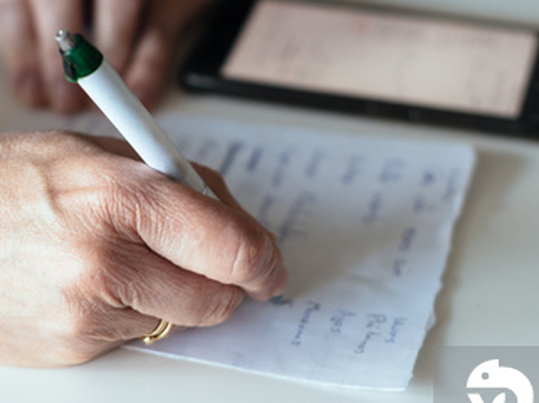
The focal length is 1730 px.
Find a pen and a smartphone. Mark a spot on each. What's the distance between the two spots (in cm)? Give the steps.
Pen: pixel (125, 111), depth ~ 48.7 cm
Smartphone: pixel (380, 62), depth ~ 63.4 cm
Offset across the image ~ 9.2 cm
Depth offset = 63.4 - 48.7 = 14.7 cm
Total distance = sqrt(offset across the image**2 + depth offset**2) = sqrt(9.2**2 + 14.7**2) = 17.3 cm
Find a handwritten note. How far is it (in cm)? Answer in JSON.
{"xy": [329, 247], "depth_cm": 54.9}
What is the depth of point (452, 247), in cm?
55.0
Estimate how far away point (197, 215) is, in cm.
49.8
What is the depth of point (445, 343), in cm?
51.4
